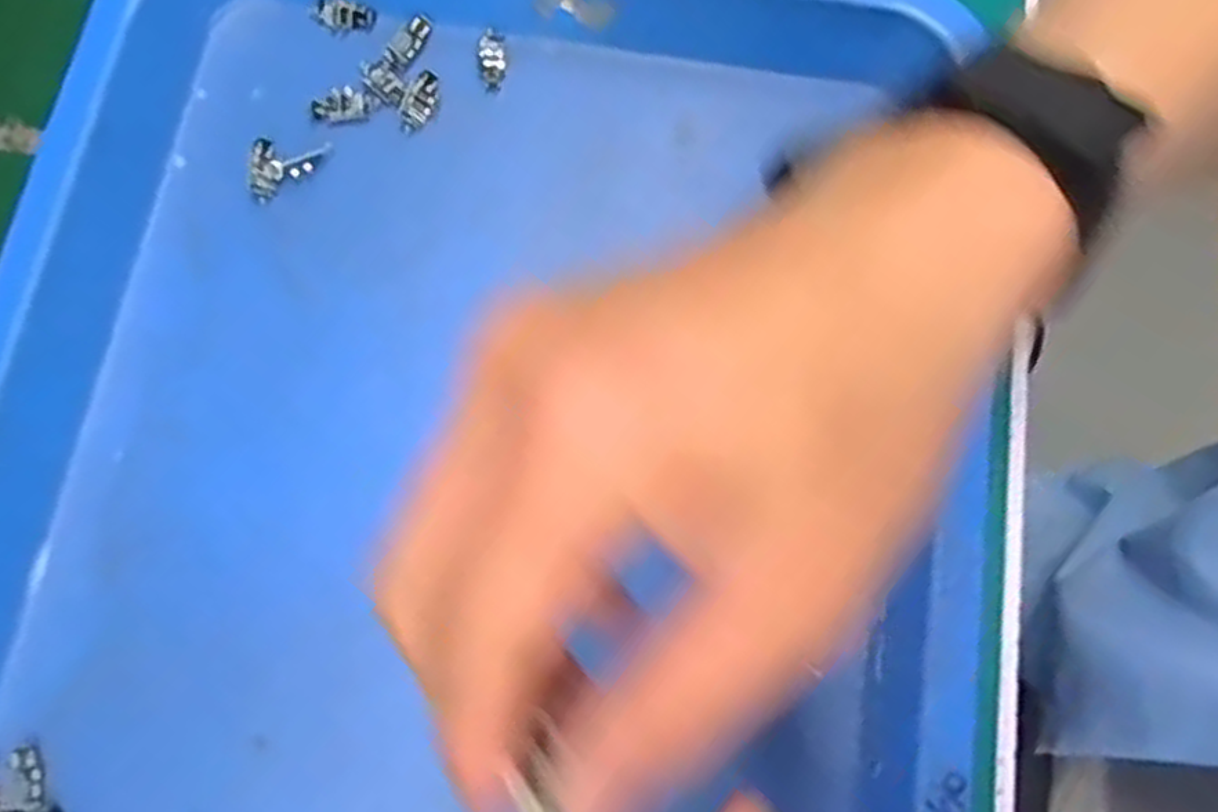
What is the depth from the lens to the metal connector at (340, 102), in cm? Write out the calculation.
Opposite edges: (309, 109), (370, 101)
Actual size parallel to the image plane ≈ 2.4 cm
Apparent size = √((370 - 309)² + (109 - 101)²) = 62 px
Focal length ≈ 960 px
Distance = focal length · actual size / apparent size = 960 · 2.4 / 62 = 37.2 cm
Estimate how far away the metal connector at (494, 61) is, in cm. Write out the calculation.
Opposite edges: (491, 30), (491, 92)
Actual size parallel to the image plane ≈ 2.5 cm
Apparent size = 92 - 30 = 62 px
Distance = focal length · actual size / apparent size = 960 · 2.5 / 62 = 38.7 cm
